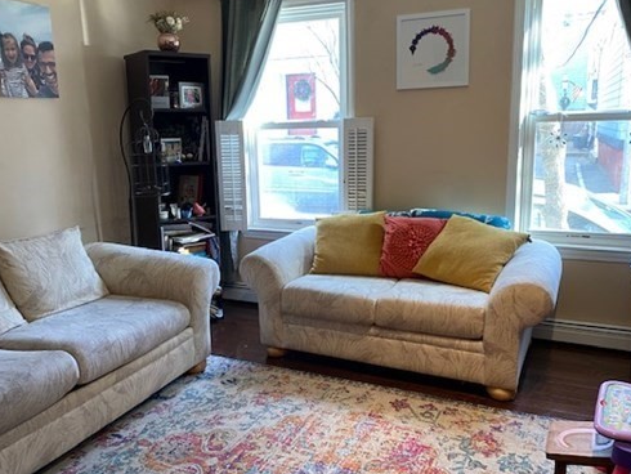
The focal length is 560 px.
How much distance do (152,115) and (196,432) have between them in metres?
2.13

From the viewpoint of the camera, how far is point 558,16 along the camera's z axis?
3.28 meters

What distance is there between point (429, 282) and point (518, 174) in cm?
94

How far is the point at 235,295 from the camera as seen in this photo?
14.3 feet

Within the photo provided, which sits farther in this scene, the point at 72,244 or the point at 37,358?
the point at 72,244

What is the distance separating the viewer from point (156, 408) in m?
2.69

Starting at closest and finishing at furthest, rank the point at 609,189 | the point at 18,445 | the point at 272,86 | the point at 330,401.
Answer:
the point at 18,445 → the point at 330,401 → the point at 609,189 → the point at 272,86

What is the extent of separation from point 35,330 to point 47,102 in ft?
4.92

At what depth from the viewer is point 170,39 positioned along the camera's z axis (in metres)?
3.72

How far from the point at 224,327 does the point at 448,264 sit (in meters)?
1.61

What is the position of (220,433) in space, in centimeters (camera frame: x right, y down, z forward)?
(-42, 86, 246)

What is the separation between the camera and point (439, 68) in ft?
11.5

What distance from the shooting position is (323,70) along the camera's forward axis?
155 inches

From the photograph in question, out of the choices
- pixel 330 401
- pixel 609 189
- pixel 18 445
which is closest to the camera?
pixel 18 445

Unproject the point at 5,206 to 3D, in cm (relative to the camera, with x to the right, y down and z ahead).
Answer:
(-170, -17, 307)

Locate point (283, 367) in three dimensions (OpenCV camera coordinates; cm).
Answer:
(-18, 73, 314)

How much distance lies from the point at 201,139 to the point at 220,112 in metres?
0.24

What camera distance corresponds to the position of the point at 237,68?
3931 mm

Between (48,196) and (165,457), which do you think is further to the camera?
(48,196)

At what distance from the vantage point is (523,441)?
2359 millimetres

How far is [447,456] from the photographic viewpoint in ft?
7.41

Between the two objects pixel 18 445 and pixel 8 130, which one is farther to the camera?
pixel 8 130

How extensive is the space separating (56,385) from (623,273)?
300 centimetres
